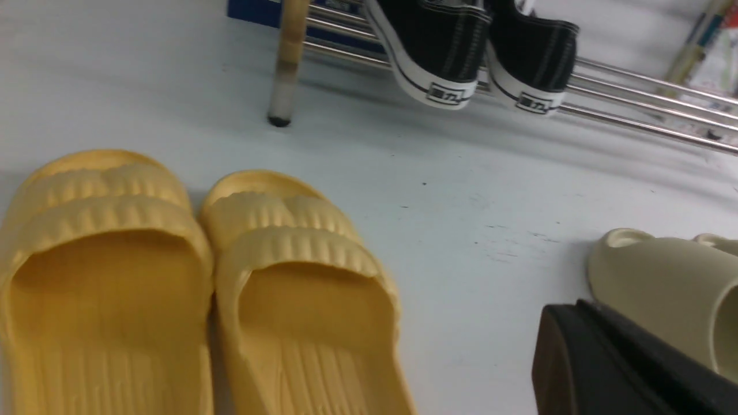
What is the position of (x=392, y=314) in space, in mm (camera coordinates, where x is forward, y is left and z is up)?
(293, -12, -57)

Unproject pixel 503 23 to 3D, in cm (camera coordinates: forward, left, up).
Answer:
(47.6, -12.0, 17.4)

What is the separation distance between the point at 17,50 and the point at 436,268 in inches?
15.97

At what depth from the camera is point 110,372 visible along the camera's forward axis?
24.3 cm

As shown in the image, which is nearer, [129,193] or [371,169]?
[129,193]

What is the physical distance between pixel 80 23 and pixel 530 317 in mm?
506

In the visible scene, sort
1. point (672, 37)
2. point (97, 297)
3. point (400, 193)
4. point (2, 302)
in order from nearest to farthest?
point (2, 302) → point (97, 297) → point (400, 193) → point (672, 37)

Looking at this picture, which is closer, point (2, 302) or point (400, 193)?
point (2, 302)

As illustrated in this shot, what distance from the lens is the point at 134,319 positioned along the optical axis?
0.268m

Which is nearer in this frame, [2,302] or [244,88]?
[2,302]

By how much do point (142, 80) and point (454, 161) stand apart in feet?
0.998

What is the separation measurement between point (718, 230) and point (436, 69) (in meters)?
0.395

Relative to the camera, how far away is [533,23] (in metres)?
0.453

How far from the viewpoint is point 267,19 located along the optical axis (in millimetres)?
652

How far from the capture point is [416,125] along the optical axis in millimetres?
566

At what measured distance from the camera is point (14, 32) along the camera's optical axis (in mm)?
474

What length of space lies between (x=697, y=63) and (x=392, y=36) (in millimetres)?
561

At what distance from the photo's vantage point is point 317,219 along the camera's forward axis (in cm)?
30.8

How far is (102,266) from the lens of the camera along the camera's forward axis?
287mm

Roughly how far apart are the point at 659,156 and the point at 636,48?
0.178 meters

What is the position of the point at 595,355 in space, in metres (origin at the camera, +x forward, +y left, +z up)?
(0.095, -0.040, -0.026)

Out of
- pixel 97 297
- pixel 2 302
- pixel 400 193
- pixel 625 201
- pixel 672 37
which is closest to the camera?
pixel 2 302

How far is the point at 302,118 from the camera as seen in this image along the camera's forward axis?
0.507m
